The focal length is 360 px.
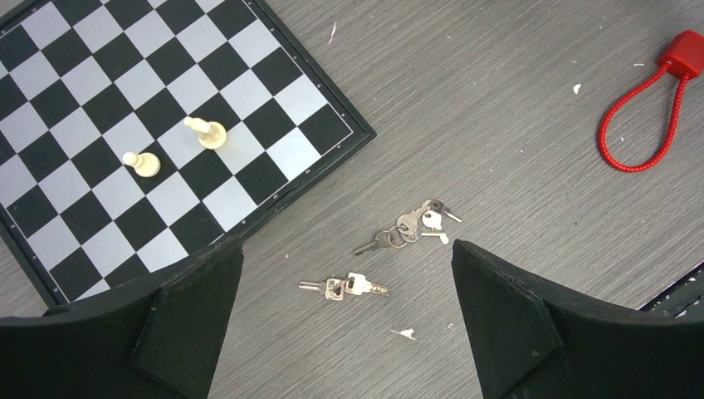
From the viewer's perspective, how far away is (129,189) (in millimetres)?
317

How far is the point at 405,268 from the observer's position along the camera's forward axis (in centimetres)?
32.4

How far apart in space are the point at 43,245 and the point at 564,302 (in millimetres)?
396

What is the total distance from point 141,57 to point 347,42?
19.4 centimetres

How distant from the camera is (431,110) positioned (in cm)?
34.1

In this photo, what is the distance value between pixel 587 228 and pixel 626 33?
196 millimetres

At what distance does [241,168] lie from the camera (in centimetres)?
31.7

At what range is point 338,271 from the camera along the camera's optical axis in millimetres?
325

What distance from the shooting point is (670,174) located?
32.9 cm

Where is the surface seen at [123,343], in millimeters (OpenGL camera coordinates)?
(-46, -29, -72)

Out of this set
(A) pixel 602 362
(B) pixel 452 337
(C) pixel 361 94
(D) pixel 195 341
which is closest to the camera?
(A) pixel 602 362

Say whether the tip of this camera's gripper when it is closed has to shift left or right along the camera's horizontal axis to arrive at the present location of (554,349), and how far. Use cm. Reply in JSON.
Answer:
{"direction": "right", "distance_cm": 4.6}

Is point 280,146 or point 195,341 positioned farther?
point 280,146

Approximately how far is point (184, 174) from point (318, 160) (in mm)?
119

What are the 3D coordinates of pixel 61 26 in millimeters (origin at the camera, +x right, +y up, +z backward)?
(-277, 166, -339)

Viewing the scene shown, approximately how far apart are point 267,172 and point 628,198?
32.9 centimetres

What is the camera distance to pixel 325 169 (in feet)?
1.036

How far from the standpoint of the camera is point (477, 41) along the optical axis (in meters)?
0.349

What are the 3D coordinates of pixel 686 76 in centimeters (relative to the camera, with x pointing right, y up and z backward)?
(30.8, 11.4, -32.8)

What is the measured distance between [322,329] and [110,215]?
0.700 feet

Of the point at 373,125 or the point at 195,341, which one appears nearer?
the point at 195,341

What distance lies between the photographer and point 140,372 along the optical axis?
0.256ft

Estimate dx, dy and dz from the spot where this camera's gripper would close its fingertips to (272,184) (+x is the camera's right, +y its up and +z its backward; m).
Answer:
(-0.066, 0.033, -0.165)

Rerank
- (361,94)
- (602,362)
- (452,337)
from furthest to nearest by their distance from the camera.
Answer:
1. (361,94)
2. (452,337)
3. (602,362)

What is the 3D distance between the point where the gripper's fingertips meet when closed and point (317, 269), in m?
0.184

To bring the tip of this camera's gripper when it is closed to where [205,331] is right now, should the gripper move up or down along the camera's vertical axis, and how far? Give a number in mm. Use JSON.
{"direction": "down", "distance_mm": 23}

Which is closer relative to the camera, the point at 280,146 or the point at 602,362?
the point at 602,362
